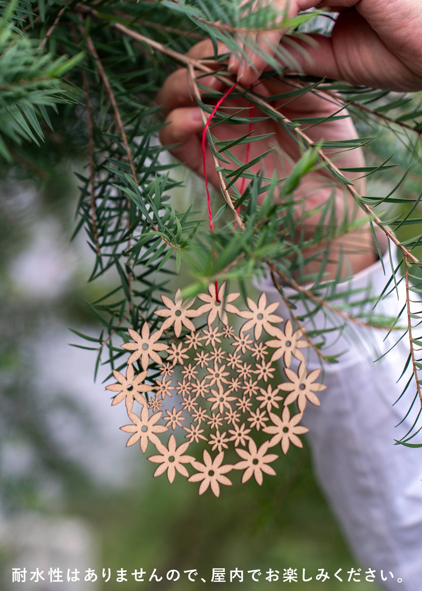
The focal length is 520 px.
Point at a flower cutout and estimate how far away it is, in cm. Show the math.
Position in the image: (302, 387)
Edges: (300, 364), (304, 409)
Apparent size = √((304 - 300)² + (409 - 364)²) = 45 px
True size ≈ 2.2 cm
Distance from the camera = focal length · true size / apparent size = 520 · 2.2 / 45 = 25.4 cm
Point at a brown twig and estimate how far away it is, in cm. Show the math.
Position in the image: (91, 162)
Edges: (84, 71), (98, 256)
Apparent size = √((98 - 84)² + (256 - 71)²) = 186 px
True size ≈ 8.8 cm
Distance from the camera = focal length · true size / apparent size = 520 · 8.8 / 186 = 24.6 cm
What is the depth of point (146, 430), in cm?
24.6
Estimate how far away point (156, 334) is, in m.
0.234
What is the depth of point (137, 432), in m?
0.242
